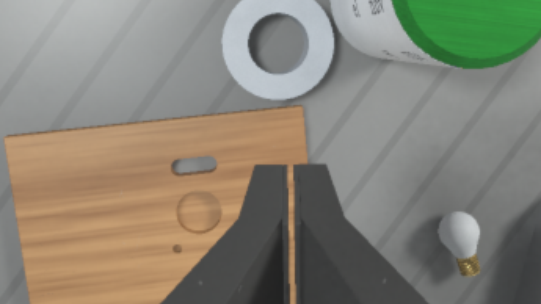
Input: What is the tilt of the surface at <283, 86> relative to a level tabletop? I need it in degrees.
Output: 0
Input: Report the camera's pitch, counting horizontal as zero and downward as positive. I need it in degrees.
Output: 78
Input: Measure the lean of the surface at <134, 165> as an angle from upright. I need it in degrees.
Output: 90
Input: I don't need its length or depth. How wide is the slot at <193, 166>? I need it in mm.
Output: 10
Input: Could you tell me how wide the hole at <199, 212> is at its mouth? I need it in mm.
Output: 25
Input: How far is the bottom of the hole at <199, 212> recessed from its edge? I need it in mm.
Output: 6
